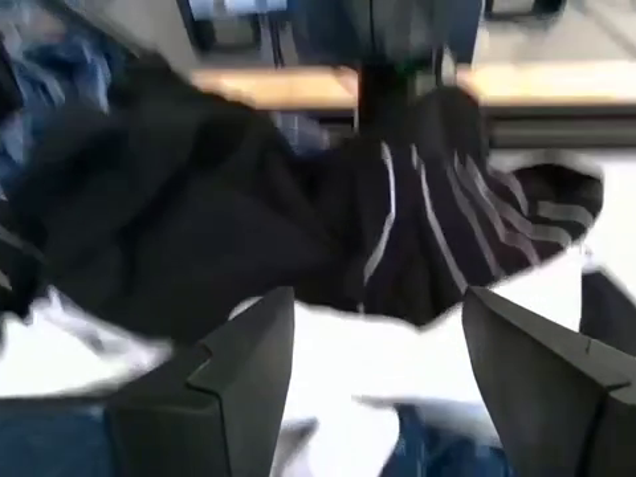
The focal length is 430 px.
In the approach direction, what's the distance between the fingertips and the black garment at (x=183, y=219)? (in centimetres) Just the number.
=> 8.6
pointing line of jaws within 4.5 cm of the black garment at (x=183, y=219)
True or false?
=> False.
